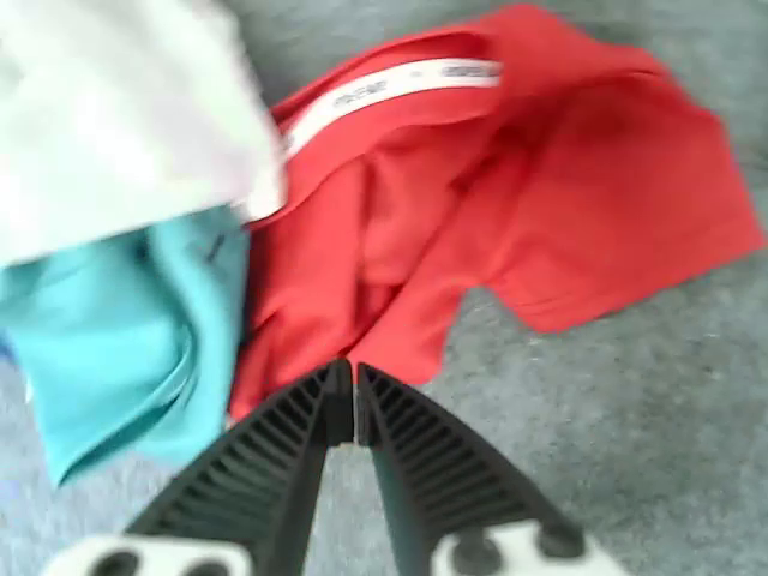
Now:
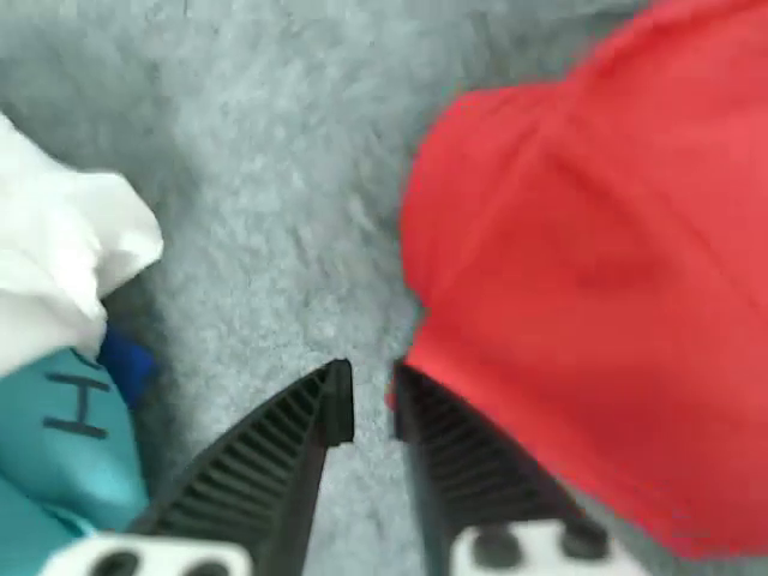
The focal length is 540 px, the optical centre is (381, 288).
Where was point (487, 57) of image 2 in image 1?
[609, 40]
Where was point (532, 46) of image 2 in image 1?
[641, 40]
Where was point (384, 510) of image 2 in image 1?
[459, 348]
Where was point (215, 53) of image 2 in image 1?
out of view
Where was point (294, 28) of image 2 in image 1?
out of view
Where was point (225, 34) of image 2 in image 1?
out of view
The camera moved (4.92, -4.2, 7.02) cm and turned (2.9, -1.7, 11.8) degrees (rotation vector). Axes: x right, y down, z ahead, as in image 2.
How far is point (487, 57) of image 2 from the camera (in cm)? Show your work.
In image 1: (609, 40)
Lens distortion: small
Without the rotation = (609, 40) rotated by (-2.9, 1.7, -11.8) degrees = (570, 28)
Disparity in x = 570 - 487 = 83 px
Pixels from centre = 570 - 381 = 189 px
Depth = (focal length * move right - pixels from centre * move ahead) / disparity = (540 * 4.92 - 189 * 7.02) / 83 = (2656.8 - 1326.78) / 83 = 1330.02 / 83 = 16.0 cm
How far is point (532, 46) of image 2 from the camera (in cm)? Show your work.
In image 1: (641, 40)
Lens distortion: small
Without the rotation = (641, 40) rotated by (-2.9, 1.7, -11.8) degrees = (601, 21)
Disparity in x = 601 - 532 = 69 px
Pixels from centre = 601 - 381 = 220 px
Depth = (focal length * move right - pixels from centre * move ahead) / disparity = (540 * 4.92 - 220 * 7.02) / 69 = (2656.8 - 1544.4) / 69 = 1112.4 / 69 = 16.1 cm
